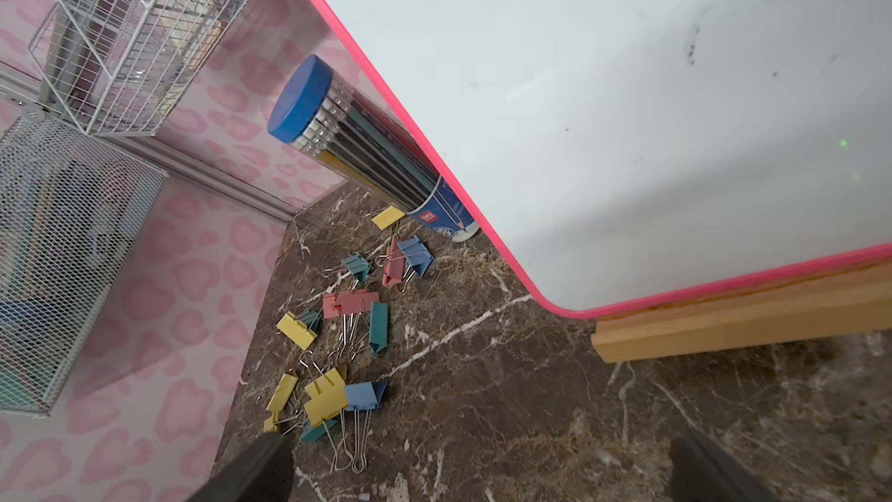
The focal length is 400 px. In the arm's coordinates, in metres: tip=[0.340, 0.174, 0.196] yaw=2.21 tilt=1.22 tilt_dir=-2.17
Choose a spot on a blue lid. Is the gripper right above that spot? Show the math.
Blue lid: at (303, 93)
Going straight down, the gripper lands at: (712, 499)
Gap right in the picture ≈ -0.139 m
Gap up in the picture ≈ 0.224 m
Picture right, in the arm's axes = (cos(yaw), sin(yaw)) = (cos(2.21), sin(2.21)) = (-0.597, 0.803)
Picture up, in the arm's axes = (-sin(yaw), cos(yaw)) = (-0.803, -0.597)
Move = gap right · picture right + gap up · picture up = -0.139 · (-0.597, 0.803) + 0.224 · (-0.803, -0.597) = (-0.097, -0.245) m
Goal = tip + move = (0.340, 0.174) + (-0.097, -0.245) = (0.243, -0.071) m
Distance to move = √((-0.097)² + (-0.245)²) = 0.264 m
Lined up (within 0.02 m)? 0.264 ≥ 0.02, so no
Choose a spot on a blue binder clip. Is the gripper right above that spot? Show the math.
Blue binder clip: at (417, 256)
Going straight down, the gripper lands at: (712, 499)
Gap right in the picture ≈ -0.231 m
Gap up in the picture ≈ 0.223 m
Picture right, in the arm's axes = (cos(yaw), sin(yaw)) = (cos(2.21), sin(2.21)) = (-0.597, 0.803)
Picture up, in the arm's axes = (-sin(yaw), cos(yaw)) = (-0.803, -0.597)
Move = gap right · picture right + gap up · picture up = -0.231 · (-0.597, 0.803) + 0.223 · (-0.803, -0.597) = (-0.041, -0.319) m
Goal = tip + move = (0.340, 0.174) + (-0.041, -0.319) = (0.299, -0.145) m
Distance to move = √((-0.041)² + (-0.319)²) = 0.322 m
Lined up (within 0.02 m)? 0.322 ≥ 0.02, so no
